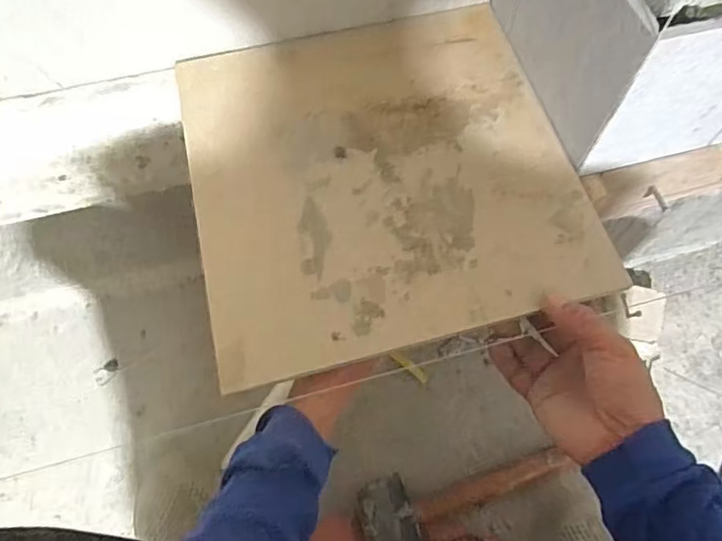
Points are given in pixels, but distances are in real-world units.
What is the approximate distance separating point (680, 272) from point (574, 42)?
0.556m

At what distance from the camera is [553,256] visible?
0.410 m

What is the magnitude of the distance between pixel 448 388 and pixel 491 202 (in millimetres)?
398

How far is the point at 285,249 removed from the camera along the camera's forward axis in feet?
1.374

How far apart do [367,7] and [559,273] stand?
28.6cm

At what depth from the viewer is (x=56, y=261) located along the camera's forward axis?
0.746 meters

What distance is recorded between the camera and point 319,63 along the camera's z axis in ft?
1.612

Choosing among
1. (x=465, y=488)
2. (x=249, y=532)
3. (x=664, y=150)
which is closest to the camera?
(x=249, y=532)

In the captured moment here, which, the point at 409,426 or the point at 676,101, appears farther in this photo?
the point at 409,426

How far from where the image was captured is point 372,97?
1.555 feet

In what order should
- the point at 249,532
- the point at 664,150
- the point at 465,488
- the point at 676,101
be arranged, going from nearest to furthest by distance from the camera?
1. the point at 249,532
2. the point at 676,101
3. the point at 664,150
4. the point at 465,488

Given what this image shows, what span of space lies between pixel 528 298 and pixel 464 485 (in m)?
0.423

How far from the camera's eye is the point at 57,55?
46.8 cm

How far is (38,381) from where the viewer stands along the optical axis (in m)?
0.799

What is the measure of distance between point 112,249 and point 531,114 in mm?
575

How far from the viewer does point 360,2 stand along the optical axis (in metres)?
0.481

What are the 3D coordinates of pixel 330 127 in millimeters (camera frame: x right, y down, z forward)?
(-25, -120, 464)

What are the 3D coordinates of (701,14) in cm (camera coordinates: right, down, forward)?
(20.9, -15.7, 33.1)

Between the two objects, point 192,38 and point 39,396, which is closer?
point 192,38

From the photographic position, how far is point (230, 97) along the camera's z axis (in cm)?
47.4

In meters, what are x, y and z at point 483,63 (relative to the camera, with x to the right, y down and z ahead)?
(0.108, -0.183, 0.484)

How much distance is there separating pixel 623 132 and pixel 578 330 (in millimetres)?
150

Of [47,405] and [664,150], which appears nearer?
[664,150]
